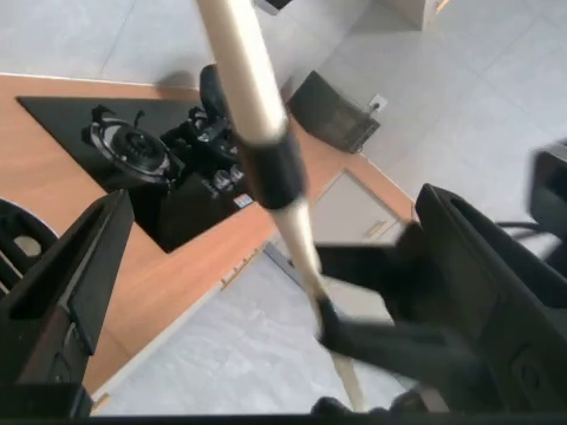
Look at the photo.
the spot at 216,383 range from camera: 1.59 meters
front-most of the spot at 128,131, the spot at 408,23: The spot at 128,131
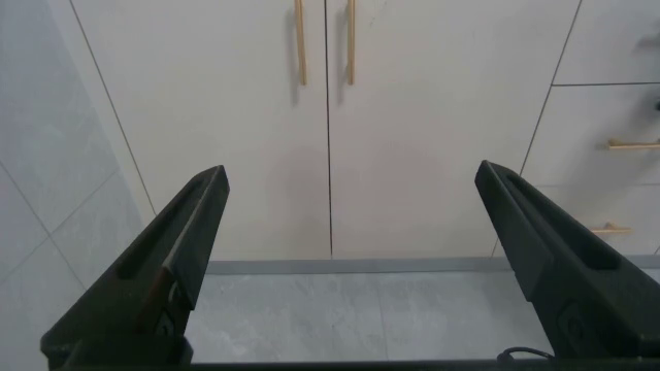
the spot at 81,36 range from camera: 0.54 meters
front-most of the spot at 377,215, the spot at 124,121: The spot at 124,121
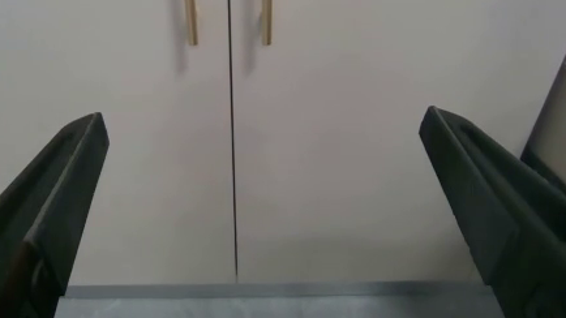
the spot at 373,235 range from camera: 0.71 meters
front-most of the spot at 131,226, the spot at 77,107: The spot at 77,107
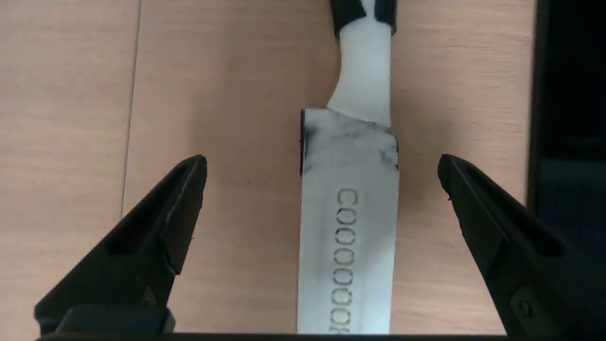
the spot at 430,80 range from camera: 0.16 meters
